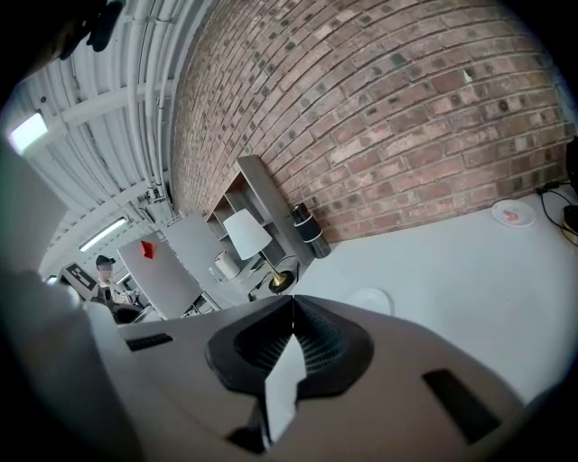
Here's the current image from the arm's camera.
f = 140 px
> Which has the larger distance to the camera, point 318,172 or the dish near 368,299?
Point 318,172.
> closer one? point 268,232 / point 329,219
Point 329,219.
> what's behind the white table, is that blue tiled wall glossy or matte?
It's not blue tile, it's reddish brick.
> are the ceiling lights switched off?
No, they're on.
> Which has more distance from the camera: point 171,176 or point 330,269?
Point 171,176.
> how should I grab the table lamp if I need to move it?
By the stem or base, not the shade.
